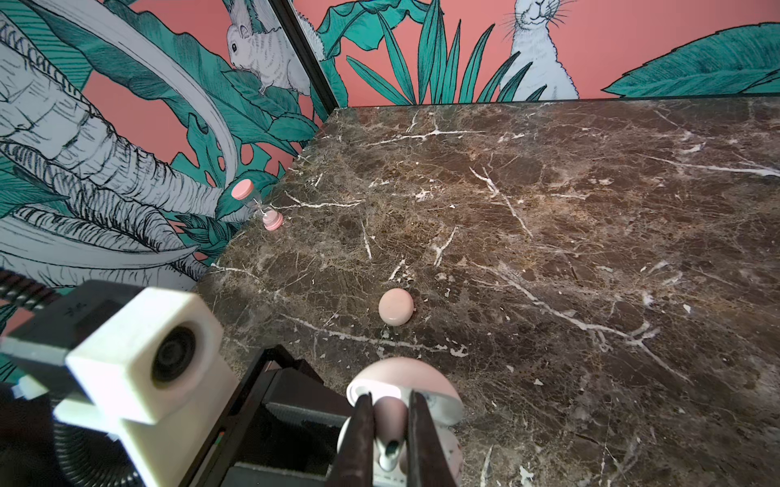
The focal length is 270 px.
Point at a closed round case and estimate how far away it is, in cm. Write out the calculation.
Position in the image: (396, 307)
Edge pixels: (382, 320), (409, 293)
Apparent size = sqrt((409 - 382)^2 + (320 - 293)^2) = 38 px
True size: about 5.0 cm
Distance from the camera = focal length * true size / apparent size = 270 * 5.0 / 38 = 35.5 cm
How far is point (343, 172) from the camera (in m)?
0.608
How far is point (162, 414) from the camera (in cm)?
9.0
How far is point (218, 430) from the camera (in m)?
0.132
